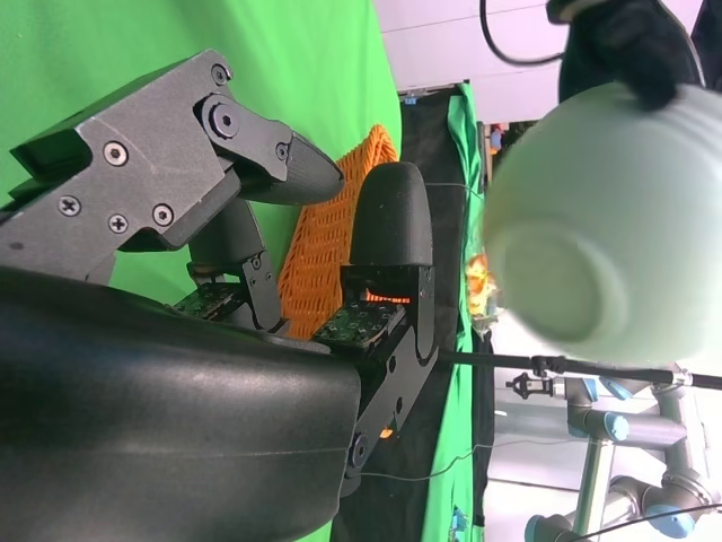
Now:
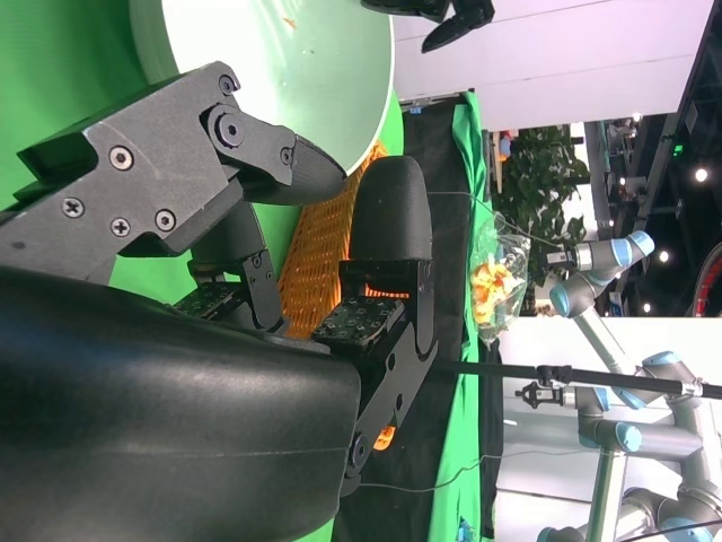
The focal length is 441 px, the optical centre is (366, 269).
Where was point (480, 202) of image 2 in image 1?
[474, 194]
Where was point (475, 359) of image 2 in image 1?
[469, 349]
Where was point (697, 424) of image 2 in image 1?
[682, 413]
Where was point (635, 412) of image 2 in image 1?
[622, 403]
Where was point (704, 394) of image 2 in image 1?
[693, 383]
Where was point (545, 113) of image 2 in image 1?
[534, 106]
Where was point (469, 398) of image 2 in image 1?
[463, 388]
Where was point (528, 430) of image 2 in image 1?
[518, 421]
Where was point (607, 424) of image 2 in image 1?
[596, 413]
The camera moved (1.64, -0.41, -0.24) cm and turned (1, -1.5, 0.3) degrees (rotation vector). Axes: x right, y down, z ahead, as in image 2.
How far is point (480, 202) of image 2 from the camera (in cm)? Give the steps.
Match in image 1: (474, 194)
Lens distortion: small
Without the rotation = (474, 194) rotated by (-1, 1.5, -0.3) degrees = (486, 201)
Shift in x = 486 - 480 = 6 px, too small to triangulate
Depth ≈ 113.9 cm
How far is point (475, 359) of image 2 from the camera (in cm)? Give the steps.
Match in image 1: (469, 349)
Lens distortion: small
Without the rotation = (469, 349) rotated by (-1, 1.5, -0.3) degrees = (482, 357)
Shift in x = 482 - 475 = 7 px, too small to triangulate
Depth ≈ 105.1 cm
